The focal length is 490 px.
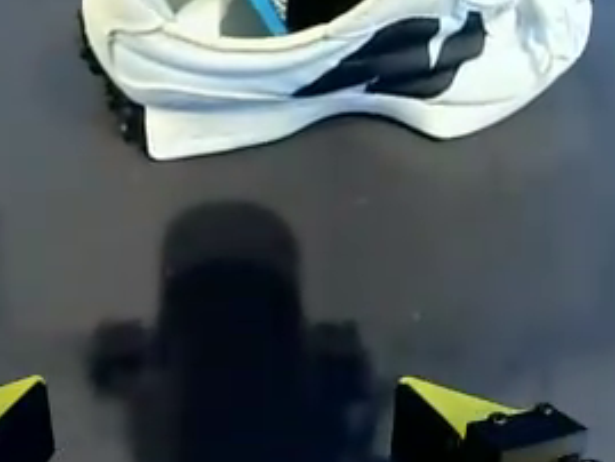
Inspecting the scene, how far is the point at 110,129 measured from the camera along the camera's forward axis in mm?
234

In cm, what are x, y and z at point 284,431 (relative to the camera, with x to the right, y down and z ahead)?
(-0.9, 9.8, 22.4)

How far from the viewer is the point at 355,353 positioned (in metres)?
0.236

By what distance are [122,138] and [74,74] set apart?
0.051m

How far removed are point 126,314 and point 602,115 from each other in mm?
330

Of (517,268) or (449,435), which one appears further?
(517,268)

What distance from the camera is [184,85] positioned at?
0.179m

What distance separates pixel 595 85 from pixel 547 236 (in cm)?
12.8

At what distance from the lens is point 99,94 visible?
0.772ft

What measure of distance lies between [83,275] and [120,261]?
0.79 inches

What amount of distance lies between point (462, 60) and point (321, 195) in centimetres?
9.8

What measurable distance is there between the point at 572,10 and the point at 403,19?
0.137 m

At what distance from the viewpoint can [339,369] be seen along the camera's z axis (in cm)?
23.4

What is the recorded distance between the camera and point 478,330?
24.9 centimetres

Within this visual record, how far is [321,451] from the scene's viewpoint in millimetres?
226

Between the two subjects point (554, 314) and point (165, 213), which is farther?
point (554, 314)

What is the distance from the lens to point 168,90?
181 millimetres

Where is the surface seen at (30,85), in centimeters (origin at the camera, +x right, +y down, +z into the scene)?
(-15.3, -8.1, 22.9)

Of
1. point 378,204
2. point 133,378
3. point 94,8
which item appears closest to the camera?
point 94,8

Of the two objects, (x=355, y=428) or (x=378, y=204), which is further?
(x=378, y=204)

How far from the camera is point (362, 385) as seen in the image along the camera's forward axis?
0.234 metres

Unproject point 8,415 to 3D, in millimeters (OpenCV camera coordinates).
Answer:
(-54, 36, 73)

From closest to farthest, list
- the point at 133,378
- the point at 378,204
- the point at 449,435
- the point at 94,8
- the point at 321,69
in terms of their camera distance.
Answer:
the point at 449,435 → the point at 94,8 → the point at 321,69 → the point at 133,378 → the point at 378,204
